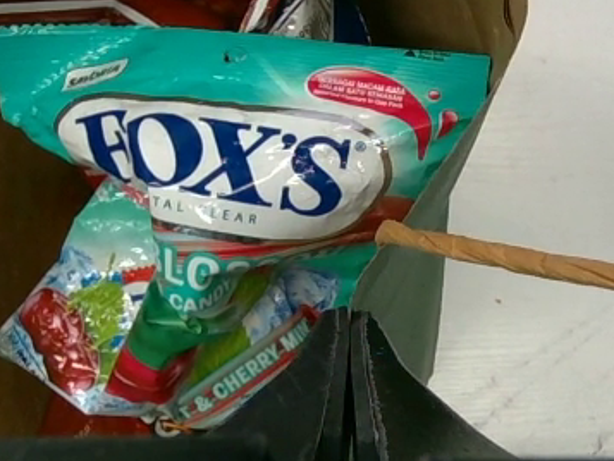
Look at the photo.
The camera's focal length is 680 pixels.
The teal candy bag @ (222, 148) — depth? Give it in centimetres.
16.2 centimetres.

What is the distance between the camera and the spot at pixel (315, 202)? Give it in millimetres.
158 millimetres.

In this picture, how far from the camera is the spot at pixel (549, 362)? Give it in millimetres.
398 millimetres.

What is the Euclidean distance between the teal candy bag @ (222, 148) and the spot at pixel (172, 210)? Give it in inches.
0.8 inches.

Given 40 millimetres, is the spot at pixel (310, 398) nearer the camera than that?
No.

